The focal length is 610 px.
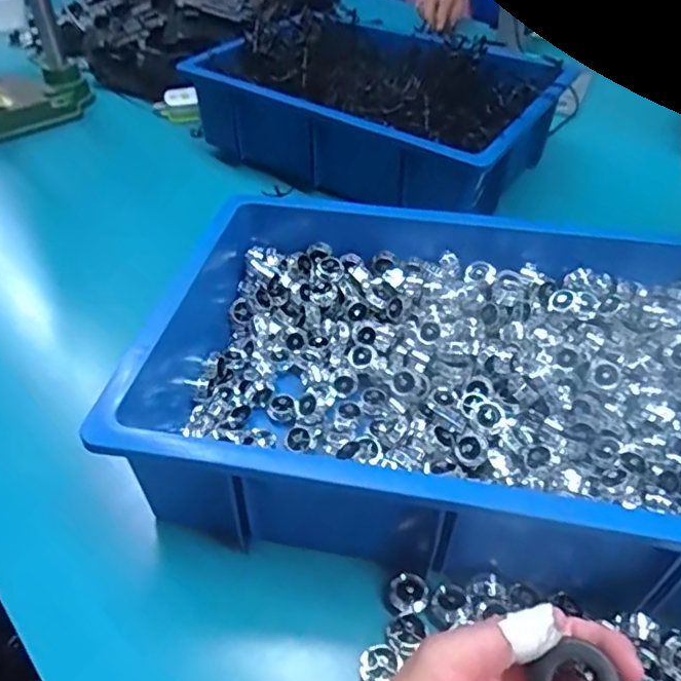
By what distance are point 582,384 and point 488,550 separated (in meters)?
0.19

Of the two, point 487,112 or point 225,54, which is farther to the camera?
point 225,54

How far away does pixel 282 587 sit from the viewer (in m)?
0.45

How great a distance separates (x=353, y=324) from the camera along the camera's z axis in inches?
22.10

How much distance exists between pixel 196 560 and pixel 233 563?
28 mm

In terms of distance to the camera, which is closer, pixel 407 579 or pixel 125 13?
pixel 407 579

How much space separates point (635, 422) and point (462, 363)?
140 millimetres

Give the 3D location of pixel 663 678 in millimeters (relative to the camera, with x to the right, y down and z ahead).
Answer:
(188, 197, 354)

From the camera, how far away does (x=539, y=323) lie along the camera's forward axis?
533mm

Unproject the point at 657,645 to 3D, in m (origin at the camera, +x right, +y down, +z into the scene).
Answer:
(0.191, 0.183, 0.366)

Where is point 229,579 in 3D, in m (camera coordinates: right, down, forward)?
(-0.085, 0.183, 0.458)

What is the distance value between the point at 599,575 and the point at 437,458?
0.13 m

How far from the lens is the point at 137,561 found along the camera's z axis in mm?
454

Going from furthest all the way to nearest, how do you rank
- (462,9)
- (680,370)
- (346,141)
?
1. (462,9)
2. (346,141)
3. (680,370)

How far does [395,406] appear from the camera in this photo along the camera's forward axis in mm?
489

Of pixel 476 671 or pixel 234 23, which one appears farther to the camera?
pixel 234 23

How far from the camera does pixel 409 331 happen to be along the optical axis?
0.55m

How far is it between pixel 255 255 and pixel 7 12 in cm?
146.9

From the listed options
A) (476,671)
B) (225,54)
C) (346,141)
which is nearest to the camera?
(476,671)

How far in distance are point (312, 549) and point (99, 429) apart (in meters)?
0.17

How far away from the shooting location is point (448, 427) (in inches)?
18.37

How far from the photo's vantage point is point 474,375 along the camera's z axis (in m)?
0.50

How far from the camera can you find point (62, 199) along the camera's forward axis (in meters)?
1.10
